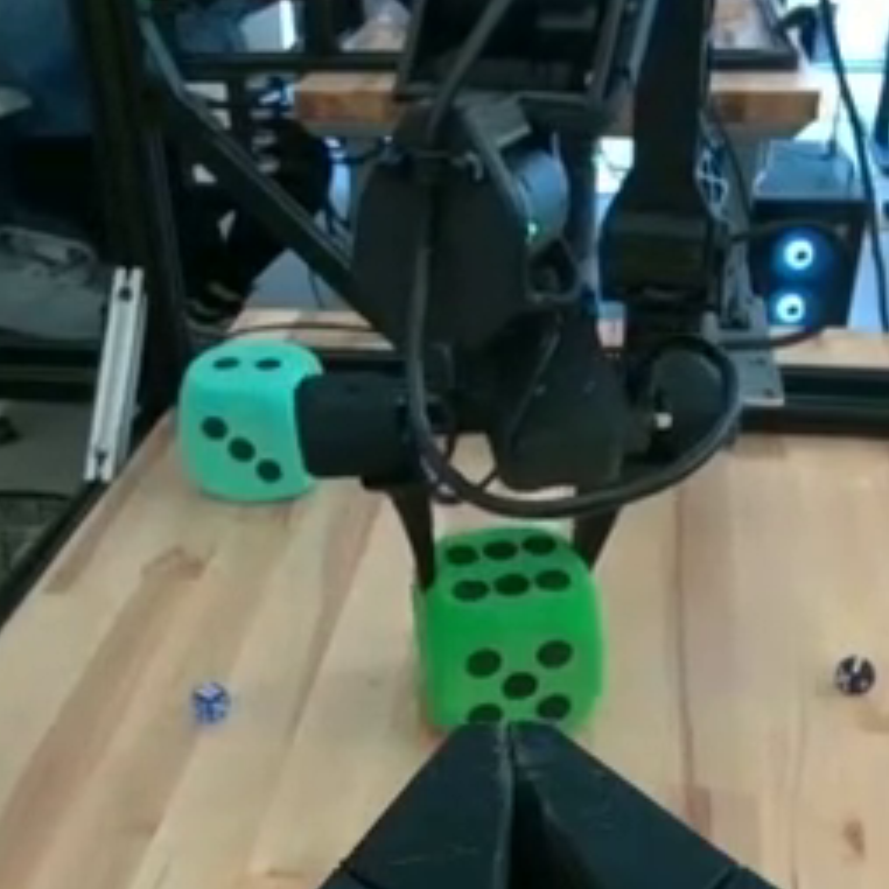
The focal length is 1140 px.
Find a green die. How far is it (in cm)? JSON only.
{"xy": [509, 603], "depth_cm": 50.5}
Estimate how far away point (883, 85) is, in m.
3.727
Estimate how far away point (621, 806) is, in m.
0.086
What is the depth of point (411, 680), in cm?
58.8
